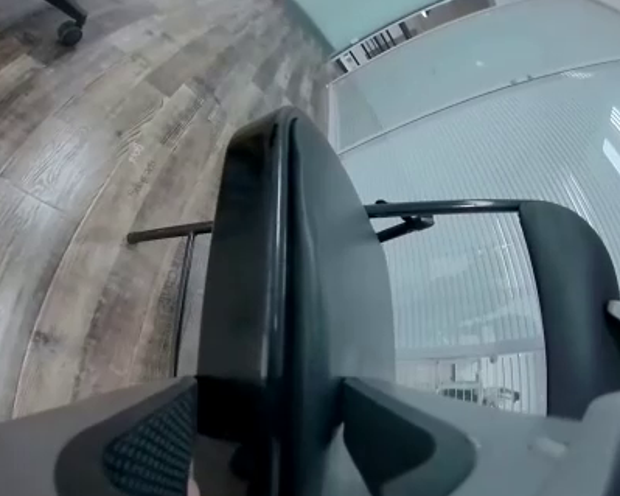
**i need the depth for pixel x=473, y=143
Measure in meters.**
0.862 m

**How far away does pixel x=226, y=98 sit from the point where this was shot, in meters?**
0.763 m

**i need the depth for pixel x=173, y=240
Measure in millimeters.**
492 mm

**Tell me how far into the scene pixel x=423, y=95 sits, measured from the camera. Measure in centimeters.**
113.7 cm

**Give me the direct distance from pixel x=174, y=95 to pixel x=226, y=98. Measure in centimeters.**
22.8 cm

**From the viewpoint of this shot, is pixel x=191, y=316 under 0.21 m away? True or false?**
false

